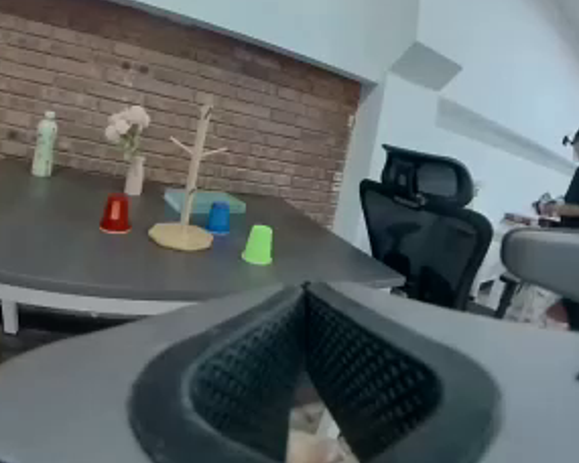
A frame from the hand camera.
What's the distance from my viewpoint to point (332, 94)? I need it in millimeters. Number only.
1413
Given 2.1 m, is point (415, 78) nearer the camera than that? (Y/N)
Y
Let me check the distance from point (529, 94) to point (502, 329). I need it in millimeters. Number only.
3038
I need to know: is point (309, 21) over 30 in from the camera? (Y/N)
Y
